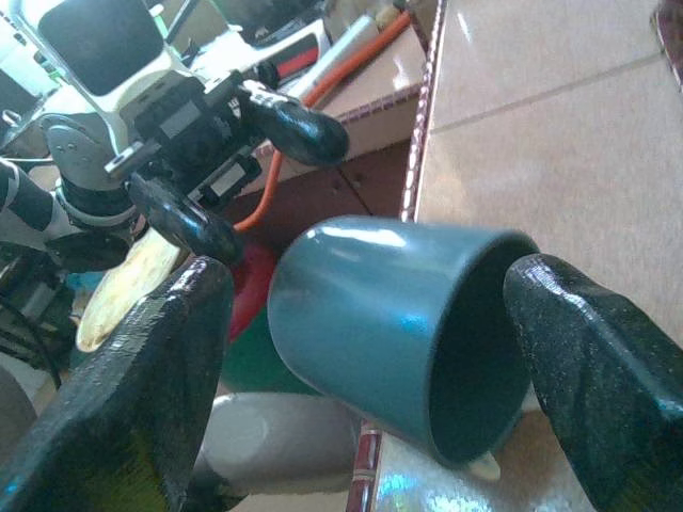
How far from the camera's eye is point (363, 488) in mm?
174

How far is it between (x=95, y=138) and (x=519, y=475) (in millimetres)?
293

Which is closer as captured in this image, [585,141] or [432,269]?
[432,269]

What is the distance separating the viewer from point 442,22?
0.401m

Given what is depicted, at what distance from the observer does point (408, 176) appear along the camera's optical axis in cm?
28.5

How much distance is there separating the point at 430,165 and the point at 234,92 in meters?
0.132

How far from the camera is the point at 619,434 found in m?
0.062

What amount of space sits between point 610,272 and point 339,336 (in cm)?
11.5

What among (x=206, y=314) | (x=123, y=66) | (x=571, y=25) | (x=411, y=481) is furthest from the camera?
(x=571, y=25)

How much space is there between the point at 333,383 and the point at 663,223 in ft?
0.487

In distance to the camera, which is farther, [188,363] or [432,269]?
[432,269]

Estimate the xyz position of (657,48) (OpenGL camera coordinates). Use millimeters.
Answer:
(173, 111, -234)

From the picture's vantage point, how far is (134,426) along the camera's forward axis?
5.7 centimetres

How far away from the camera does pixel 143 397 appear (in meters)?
0.058

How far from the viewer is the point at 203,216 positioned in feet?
0.527

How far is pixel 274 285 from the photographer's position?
0.599 feet

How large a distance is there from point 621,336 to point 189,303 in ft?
0.229

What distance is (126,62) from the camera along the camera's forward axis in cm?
19.2

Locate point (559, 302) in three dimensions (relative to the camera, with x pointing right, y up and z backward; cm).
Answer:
(3.9, -0.9, -7.6)

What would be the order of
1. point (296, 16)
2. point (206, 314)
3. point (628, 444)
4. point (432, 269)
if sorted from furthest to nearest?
point (296, 16)
point (432, 269)
point (206, 314)
point (628, 444)

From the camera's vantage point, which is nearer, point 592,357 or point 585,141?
point 592,357

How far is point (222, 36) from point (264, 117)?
0.960 meters

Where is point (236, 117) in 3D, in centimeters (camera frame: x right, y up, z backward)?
(-5.5, 6.9, -22.1)
